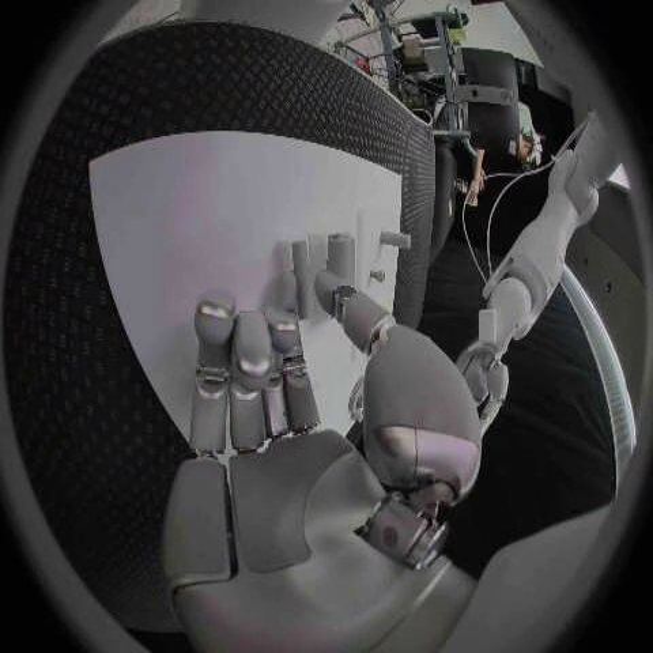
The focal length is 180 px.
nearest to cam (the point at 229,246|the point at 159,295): The point at 159,295
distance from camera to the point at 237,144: 0.086 metres
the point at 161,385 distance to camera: 0.086 metres
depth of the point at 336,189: 0.159 metres
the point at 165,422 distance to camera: 0.093 metres
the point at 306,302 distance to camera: 0.138 metres
